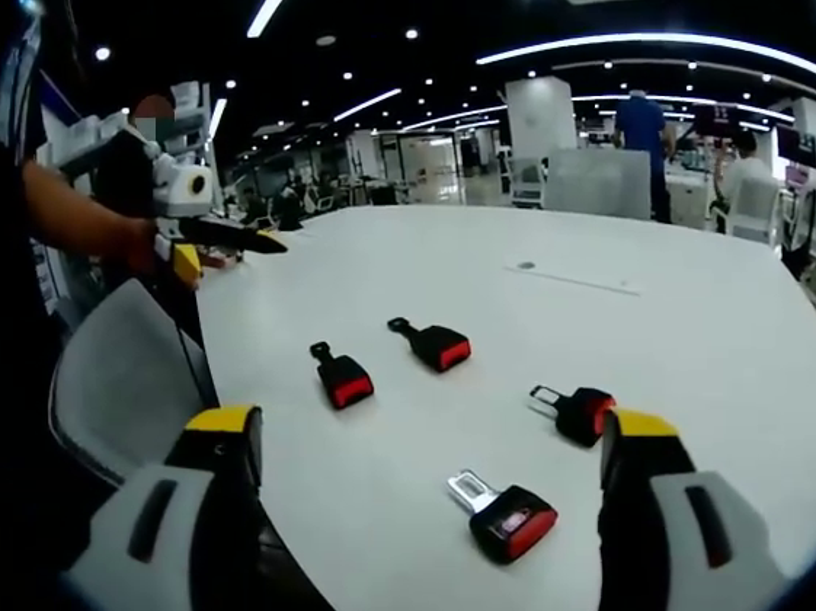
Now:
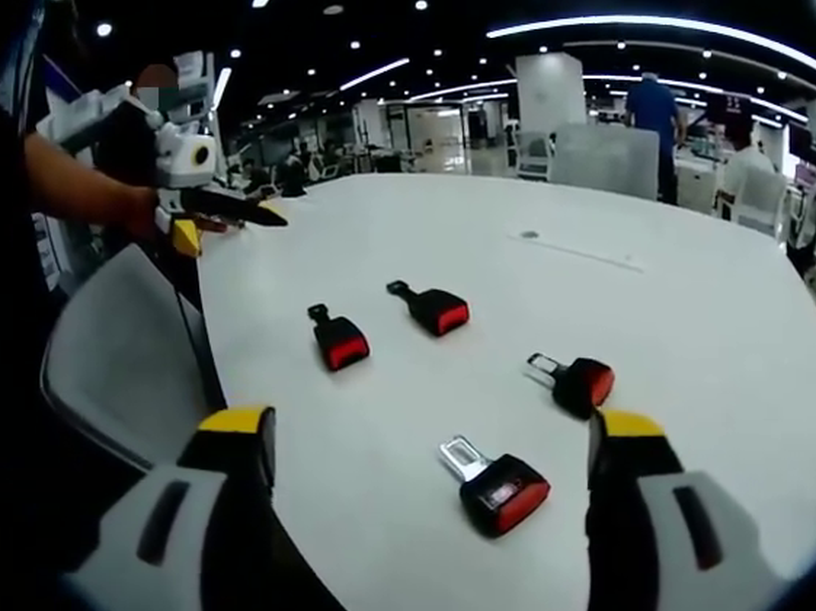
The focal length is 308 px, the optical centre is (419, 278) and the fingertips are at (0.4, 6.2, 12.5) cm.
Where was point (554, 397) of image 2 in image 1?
[558, 428]
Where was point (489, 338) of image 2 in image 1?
[490, 372]
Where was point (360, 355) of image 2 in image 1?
[364, 393]
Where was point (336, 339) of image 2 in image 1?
[340, 378]
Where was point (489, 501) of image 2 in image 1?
[499, 531]
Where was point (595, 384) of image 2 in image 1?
[597, 413]
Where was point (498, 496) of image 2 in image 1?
[507, 526]
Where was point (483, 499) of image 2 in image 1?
[493, 529]
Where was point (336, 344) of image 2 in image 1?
[340, 382]
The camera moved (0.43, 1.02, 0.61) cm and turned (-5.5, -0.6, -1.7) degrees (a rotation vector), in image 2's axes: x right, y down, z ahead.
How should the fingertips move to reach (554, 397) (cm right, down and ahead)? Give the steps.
Same point in image 1: (558, 428)
Lens distortion: too large to triangulate
Depth by eye ~ 24.1 cm
Right of the camera ~ 12.1 cm
Down from the camera ~ 10.6 cm
From the fingertips = (right, down, depth) - fingertips = (12.1, 10.6, 24.1) - (0.4, 6.2, 12.5) = (11.7, 4.4, 11.6) cm
Would the fingertips close on that exact spot? no
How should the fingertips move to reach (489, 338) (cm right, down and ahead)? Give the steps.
Same point in image 1: (490, 372)
Lens distortion: small
Corrected for the turn = (490, 372) rotated by (5.5, 0.6, 1.7) degrees = (489, 343)
Disparity in y = 343 - 338 = 5 px, too small to triangulate
Depth by eye ~ 34.1 cm
Right of the camera ~ 8.0 cm
Down from the camera ~ 6.8 cm
From the fingertips = (right, down, depth) - fingertips = (8.0, 6.8, 34.1) - (0.4, 6.2, 12.5) = (7.6, 0.6, 21.6) cm
Would the fingertips close on that exact spot? no
